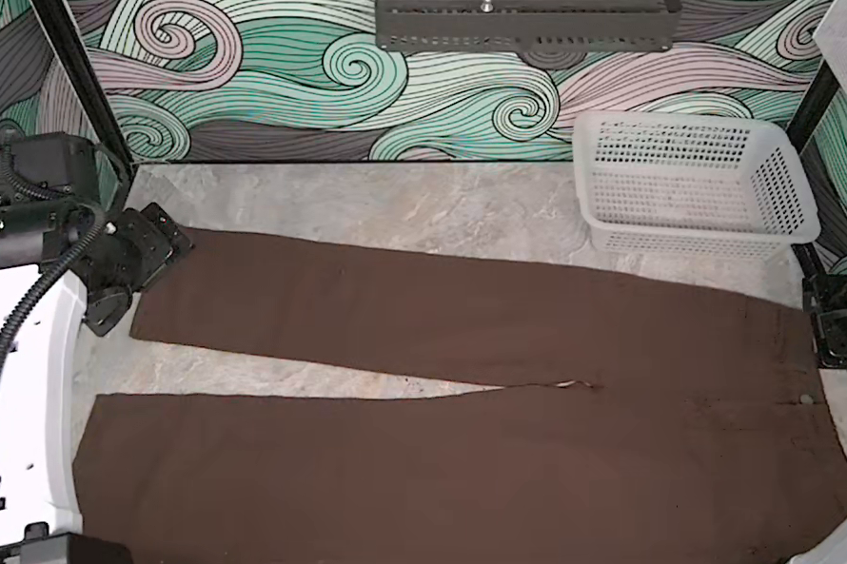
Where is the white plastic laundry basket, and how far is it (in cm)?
(648, 186), 121.6 cm
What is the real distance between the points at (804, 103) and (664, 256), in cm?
38.0
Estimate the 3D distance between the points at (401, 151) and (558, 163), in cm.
28.9
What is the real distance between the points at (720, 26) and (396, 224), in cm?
60.6
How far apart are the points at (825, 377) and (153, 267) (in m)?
0.913
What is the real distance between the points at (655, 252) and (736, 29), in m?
0.375
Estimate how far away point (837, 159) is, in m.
1.137
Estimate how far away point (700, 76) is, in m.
1.171
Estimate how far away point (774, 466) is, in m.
0.901
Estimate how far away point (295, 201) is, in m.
1.204
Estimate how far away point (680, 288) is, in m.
1.084
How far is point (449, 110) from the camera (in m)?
1.217
